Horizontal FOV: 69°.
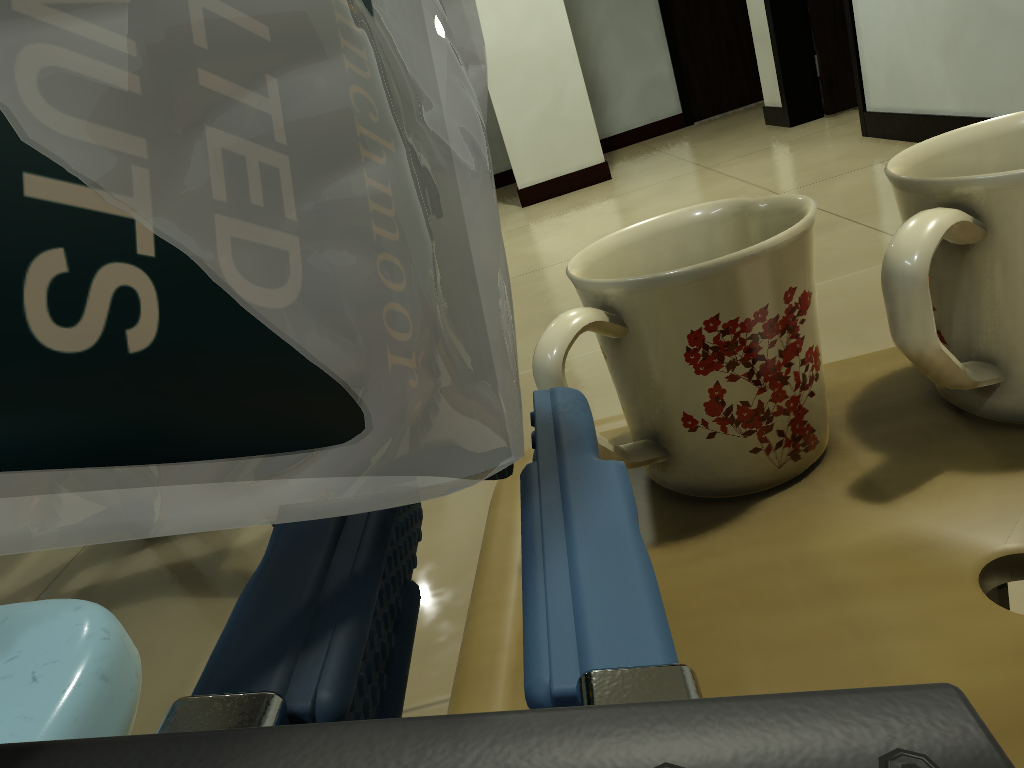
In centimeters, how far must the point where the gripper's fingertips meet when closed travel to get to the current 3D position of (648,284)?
12.0

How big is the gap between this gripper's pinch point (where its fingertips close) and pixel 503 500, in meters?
0.19

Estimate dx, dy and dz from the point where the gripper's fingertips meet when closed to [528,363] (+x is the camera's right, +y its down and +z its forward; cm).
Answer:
(4.7, -6.4, 166.3)

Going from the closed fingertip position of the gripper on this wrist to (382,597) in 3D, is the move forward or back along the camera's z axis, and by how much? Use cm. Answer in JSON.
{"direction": "back", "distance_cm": 4.0}

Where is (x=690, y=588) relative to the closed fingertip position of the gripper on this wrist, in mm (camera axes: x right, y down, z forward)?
(66, 53, 95)

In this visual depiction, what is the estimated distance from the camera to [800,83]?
12.218ft

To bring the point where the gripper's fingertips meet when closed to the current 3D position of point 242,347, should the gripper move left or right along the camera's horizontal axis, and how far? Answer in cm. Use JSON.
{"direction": "left", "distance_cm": 1.9}

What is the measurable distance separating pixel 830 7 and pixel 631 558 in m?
4.18

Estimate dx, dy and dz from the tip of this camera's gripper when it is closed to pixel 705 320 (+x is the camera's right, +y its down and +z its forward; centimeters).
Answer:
(7.3, -3.6, 9.9)

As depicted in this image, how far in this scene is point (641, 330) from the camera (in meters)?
0.26

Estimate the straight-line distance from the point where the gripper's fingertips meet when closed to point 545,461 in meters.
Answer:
0.03

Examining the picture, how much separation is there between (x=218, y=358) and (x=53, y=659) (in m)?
0.39

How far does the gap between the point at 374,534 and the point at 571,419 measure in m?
0.04

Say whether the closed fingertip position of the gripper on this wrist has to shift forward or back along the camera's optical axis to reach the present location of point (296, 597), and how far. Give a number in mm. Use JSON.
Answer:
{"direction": "back", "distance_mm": 58}

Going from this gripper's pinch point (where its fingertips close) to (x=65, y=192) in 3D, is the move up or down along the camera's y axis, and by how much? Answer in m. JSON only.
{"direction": "up", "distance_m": 0.031}

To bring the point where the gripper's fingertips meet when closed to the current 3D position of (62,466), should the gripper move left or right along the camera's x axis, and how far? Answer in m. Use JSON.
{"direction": "left", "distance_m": 0.030}

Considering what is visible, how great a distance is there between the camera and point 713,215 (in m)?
0.32

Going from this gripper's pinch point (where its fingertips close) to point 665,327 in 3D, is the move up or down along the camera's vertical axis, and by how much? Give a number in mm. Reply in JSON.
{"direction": "up", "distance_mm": 34}

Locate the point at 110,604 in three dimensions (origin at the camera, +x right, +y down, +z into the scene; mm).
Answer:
(-720, 395, 1342)

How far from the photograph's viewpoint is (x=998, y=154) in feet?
0.99
